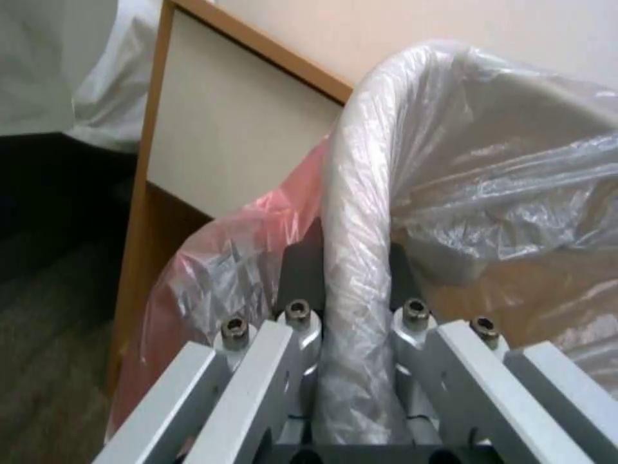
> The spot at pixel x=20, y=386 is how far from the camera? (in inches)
Around 16 in.
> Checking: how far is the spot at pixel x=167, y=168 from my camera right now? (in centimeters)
It's about 36 cm away.
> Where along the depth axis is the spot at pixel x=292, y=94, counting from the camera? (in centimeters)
It's roughly 32 cm from the lens.
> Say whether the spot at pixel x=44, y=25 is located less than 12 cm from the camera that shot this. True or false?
false
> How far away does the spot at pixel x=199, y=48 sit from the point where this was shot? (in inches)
13 in from the camera.
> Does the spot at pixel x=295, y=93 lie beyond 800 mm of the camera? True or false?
false
